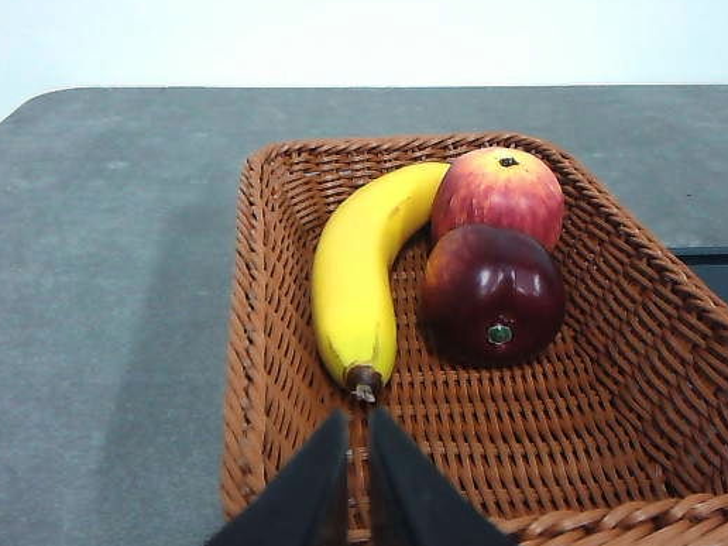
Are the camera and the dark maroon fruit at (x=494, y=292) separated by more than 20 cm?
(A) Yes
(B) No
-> A
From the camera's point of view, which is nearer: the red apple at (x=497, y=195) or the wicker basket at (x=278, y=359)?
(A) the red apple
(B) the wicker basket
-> B
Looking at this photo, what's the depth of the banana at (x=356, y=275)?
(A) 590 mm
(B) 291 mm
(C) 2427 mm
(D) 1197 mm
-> B
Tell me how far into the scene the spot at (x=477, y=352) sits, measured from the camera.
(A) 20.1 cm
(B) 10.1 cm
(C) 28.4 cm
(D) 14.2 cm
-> C
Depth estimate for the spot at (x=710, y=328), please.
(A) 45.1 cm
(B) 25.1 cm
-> B
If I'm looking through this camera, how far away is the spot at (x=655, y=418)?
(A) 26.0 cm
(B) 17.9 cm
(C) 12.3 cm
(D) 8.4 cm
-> A
